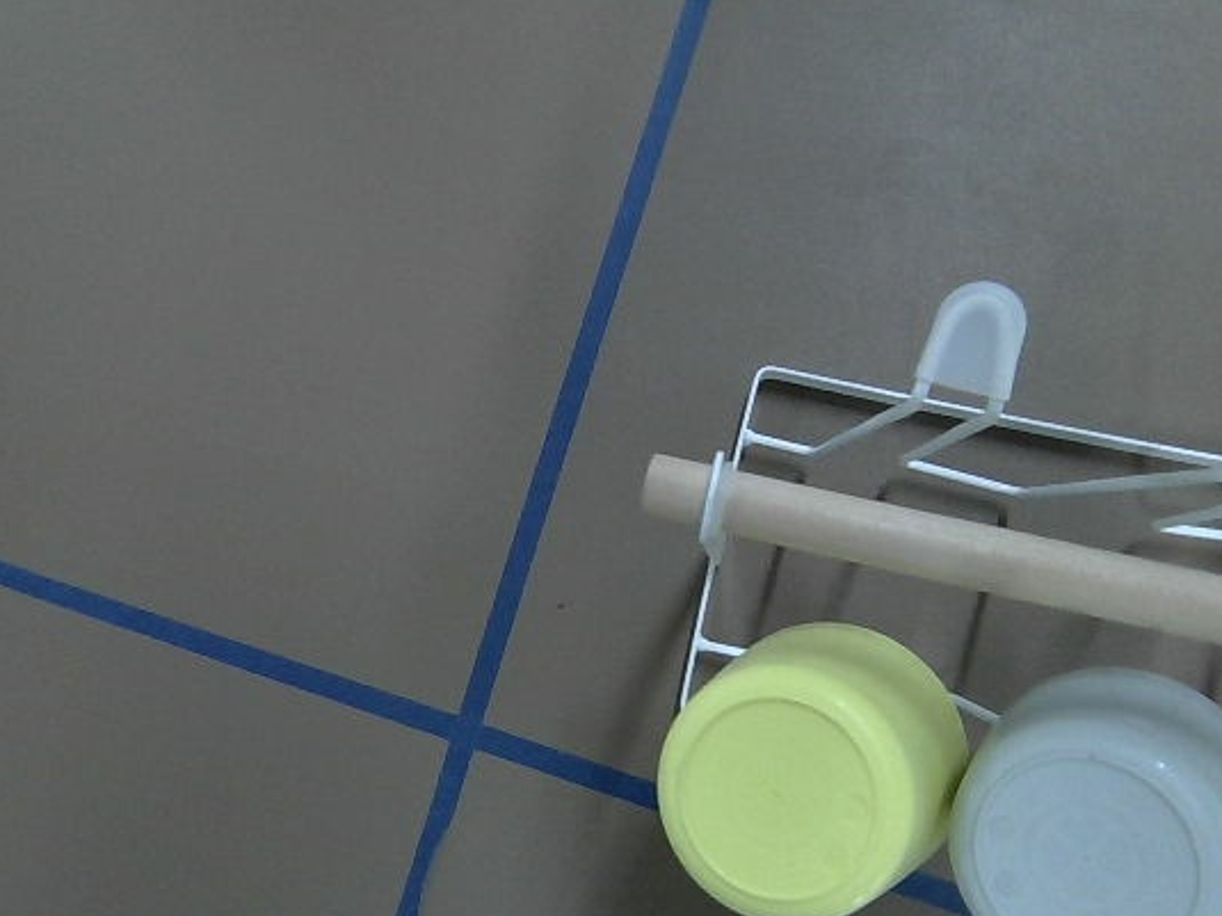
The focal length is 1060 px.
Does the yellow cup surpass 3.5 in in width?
no
